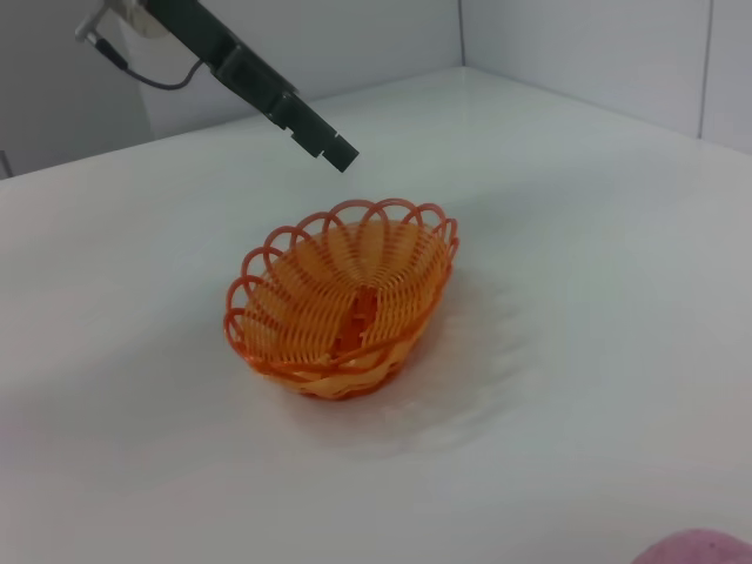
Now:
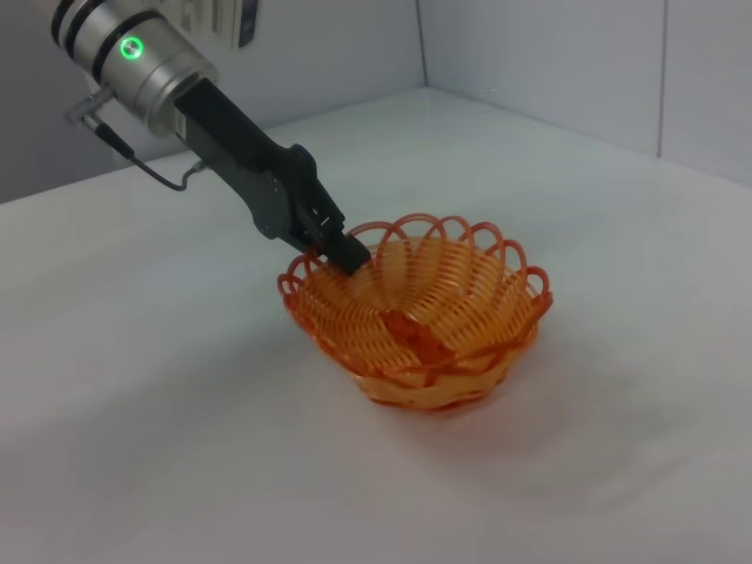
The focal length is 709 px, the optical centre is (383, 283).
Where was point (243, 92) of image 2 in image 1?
[280, 65]
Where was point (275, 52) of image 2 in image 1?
[313, 26]
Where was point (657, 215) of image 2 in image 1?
[696, 194]
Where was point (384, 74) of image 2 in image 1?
[420, 51]
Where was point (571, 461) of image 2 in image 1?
[604, 424]
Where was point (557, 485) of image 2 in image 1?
[589, 447]
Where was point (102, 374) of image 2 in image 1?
[140, 329]
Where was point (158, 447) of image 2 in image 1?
[195, 398]
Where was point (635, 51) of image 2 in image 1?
[678, 29]
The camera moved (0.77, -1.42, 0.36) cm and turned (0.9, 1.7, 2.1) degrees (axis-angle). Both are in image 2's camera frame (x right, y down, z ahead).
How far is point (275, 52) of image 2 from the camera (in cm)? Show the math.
In image 1: (313, 26)
Lens distortion: small
Corrected for the turn = (313, 26) rotated by (-0.9, -1.7, -2.1) degrees = (283, 41)
Shift in y = 41 - 52 = -11 px
Pixels from centre = 41 - 283 = -242 px
Depth = (focal length · move down - pixels from centre · move ahead) / shift = (709 · (-1.42) - (-242) · 0.36) / (-11) = (-1006.78 - (-87.12)) / (-11) = -919.66 / (-11) = 83.6 cm
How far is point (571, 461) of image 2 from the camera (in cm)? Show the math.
In image 1: (604, 424)
Lens distortion: small
Corrected for the turn = (604, 424) rotated by (-0.9, -1.7, -2.1) degrees = (587, 427)
Shift in y = 427 - 461 = -34 px
Pixels from centre = 427 - 283 = 144 px
Depth = (focal length · move down - pixels from centre · move ahead) / shift = (709 · (-1.42) - 144 · 0.36) / (-34) = (-1006.78 - 51.84) / (-34) = -1058.62 / (-34) = 31.1 cm
